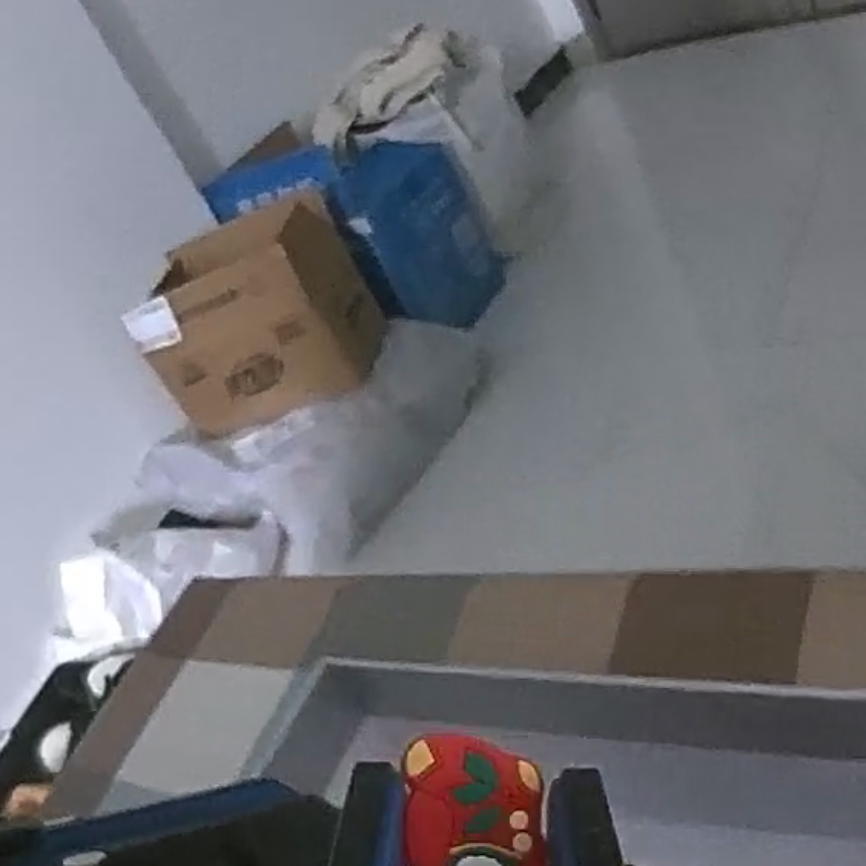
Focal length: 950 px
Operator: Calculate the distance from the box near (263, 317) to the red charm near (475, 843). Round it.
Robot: My estimate is 1.07 m.
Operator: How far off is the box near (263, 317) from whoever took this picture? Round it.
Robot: 1.11 m, roughly.
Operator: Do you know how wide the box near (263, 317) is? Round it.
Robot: The box near (263, 317): about 0.29 m.
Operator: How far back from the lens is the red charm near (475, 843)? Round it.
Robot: 0.12 m.
